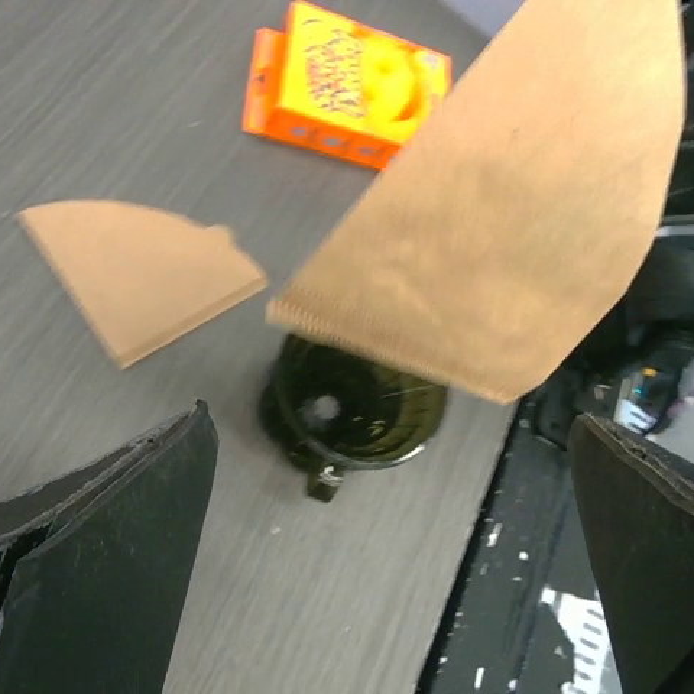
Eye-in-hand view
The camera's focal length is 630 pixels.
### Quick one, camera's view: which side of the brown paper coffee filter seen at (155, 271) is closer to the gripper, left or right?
right

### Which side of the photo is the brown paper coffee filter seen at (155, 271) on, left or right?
left

